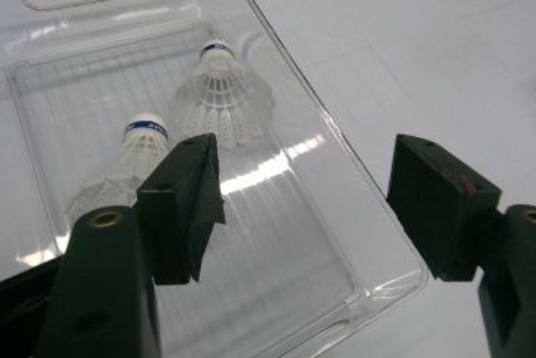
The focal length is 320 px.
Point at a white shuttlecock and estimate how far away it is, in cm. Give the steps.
Pixel: (233, 114)
Endpoints: (187, 80), (264, 127)
Apparent size = √((264 − 187)² + (127 − 80)²) = 90 px
Actual size ≈ 6.0 cm
Distance from the camera = focal length × actual size / apparent size = 320 × 6.0 / 90 = 21.3 cm
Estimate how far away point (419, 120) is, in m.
0.267
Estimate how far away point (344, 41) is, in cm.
29.3
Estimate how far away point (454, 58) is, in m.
0.306
